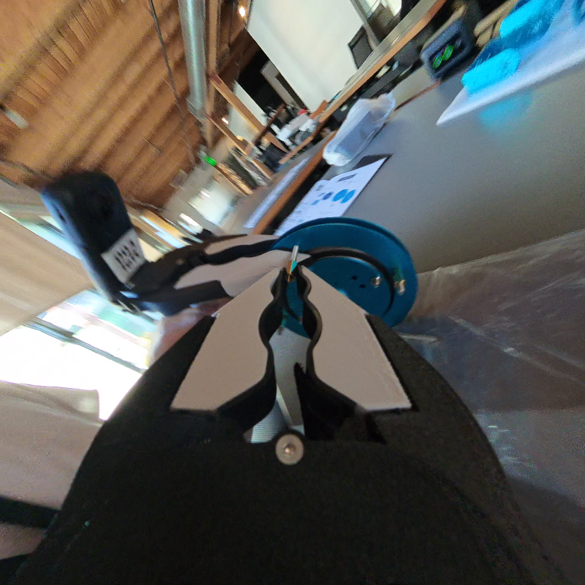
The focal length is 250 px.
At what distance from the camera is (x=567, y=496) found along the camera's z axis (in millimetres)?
97

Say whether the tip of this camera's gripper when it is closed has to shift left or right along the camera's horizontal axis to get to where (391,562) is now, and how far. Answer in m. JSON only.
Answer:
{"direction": "right", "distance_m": 0.016}

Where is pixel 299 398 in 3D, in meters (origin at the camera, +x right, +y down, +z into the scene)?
(0.007, 0.103, 0.239)

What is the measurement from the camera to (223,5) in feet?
15.372

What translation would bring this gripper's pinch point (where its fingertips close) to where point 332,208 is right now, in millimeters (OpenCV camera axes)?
(81, -153, 340)

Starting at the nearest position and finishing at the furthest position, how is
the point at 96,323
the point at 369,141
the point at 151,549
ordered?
1. the point at 151,549
2. the point at 369,141
3. the point at 96,323

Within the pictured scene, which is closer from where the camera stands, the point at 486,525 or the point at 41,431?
the point at 486,525

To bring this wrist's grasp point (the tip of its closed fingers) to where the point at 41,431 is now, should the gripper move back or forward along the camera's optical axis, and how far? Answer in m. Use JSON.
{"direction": "forward", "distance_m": 0.061}

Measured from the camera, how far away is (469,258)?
0.194 metres

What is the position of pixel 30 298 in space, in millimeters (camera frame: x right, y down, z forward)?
(-2162, 49, 2028)

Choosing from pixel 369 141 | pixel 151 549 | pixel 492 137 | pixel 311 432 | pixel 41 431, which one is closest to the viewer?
pixel 151 549

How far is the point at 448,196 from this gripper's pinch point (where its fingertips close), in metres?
0.213

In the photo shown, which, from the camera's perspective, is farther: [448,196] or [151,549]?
[448,196]

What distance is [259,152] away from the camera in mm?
4248

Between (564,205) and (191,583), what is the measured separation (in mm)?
255

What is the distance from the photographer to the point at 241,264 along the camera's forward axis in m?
0.173

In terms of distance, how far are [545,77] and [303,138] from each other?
2.890 m

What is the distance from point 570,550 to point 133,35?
17.677 ft

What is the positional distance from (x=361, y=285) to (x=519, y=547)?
0.480 feet

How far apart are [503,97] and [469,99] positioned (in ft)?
0.190

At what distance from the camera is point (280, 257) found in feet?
0.552

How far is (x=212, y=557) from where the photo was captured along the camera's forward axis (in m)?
0.038

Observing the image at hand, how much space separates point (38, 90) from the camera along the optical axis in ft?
10.189

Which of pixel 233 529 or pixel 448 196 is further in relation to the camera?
pixel 448 196

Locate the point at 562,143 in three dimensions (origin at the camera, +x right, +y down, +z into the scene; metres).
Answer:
(0.211, -0.117, 0.192)

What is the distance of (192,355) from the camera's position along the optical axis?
78mm

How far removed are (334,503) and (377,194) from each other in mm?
414
